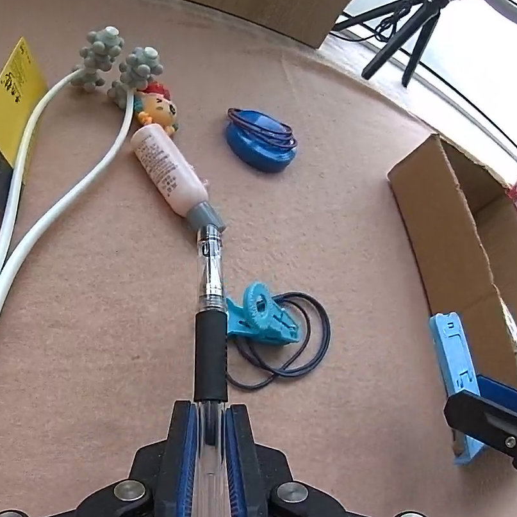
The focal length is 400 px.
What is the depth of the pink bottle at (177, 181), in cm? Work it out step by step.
True size: about 2.0 cm
Endpoints: (161, 193), (193, 170)
Size in the image = sqrt((193 - 161)^2 + (193 - 170)^2) = 39 px
Depth = focal length * true size / size in the image = 400 * 2.0 / 39 = 20.5 cm
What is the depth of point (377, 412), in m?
0.214
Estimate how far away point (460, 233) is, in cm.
24.4
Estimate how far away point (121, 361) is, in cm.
16.4
